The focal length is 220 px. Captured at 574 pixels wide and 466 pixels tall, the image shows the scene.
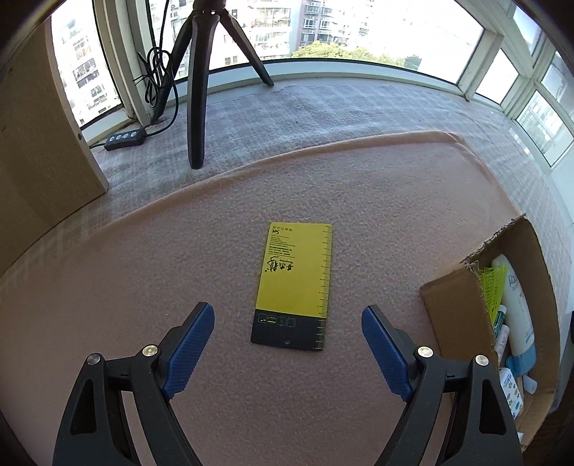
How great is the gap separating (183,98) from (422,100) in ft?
1.503

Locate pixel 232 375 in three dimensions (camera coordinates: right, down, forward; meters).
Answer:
(-0.038, 0.089, 0.128)

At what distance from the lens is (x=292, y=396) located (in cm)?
12.5

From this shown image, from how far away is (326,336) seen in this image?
0.144m

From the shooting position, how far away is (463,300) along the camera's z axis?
111 mm

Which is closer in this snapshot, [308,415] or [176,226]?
[308,415]

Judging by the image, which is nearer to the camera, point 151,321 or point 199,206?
point 151,321

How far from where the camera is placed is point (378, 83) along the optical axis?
329 millimetres

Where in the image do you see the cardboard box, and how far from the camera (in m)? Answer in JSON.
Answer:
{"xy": [456, 305], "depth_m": 0.119}

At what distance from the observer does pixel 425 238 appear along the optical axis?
183 millimetres

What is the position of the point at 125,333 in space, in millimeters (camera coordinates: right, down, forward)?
(-128, 69, 129)

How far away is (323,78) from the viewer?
0.305m

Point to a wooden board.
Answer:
[32,143]

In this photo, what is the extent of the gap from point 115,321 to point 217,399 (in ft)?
0.335

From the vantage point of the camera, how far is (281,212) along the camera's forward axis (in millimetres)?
181

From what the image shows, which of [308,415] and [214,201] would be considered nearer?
[308,415]

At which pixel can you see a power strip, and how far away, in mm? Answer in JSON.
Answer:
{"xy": [126, 138], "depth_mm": 203}

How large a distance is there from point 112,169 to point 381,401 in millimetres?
358

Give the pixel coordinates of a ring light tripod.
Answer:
(196, 82)

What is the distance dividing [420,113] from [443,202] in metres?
0.223

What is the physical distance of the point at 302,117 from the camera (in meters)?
0.244
